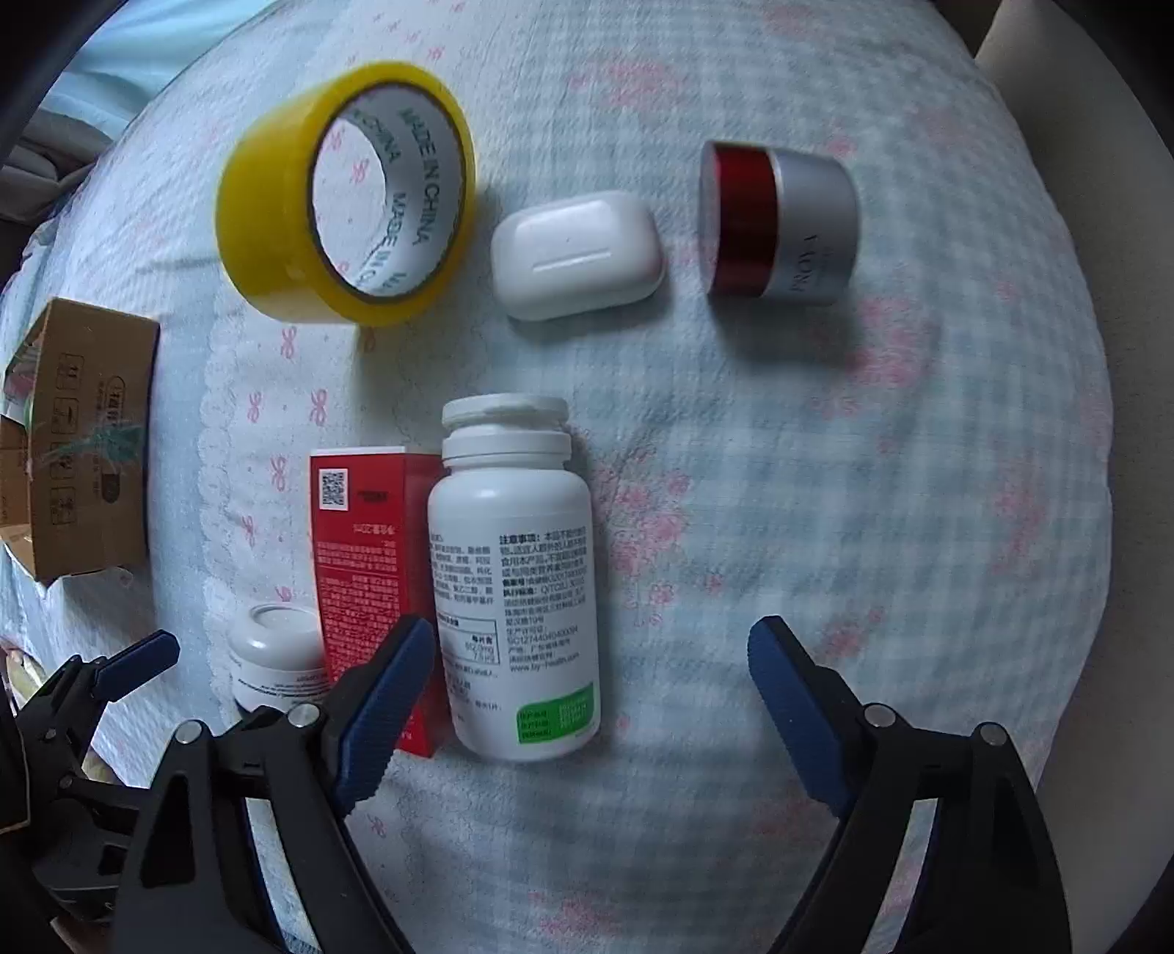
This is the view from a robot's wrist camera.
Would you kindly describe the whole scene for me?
Several small household items rest on a pale blue and white fabric with checks and pink floral patterns. They include a roll of tape, a small smooth white case, a red and silver jar, a tall white bottle, a red box and a small white container, with an open cardboard box off to the left. Black gripper fingers with blue pads reach in from the bottom.
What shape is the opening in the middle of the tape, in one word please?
Round
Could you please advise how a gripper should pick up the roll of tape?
Grip it gently by its rim, with one finger inside the hole and the other outside.
Before the grasp: does the white pill bottle at 514,580 fit within a 79mm grip aperture? (yes/no)
Yes.
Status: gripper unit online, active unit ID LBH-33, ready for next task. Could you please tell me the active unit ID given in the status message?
It is LBH-33.
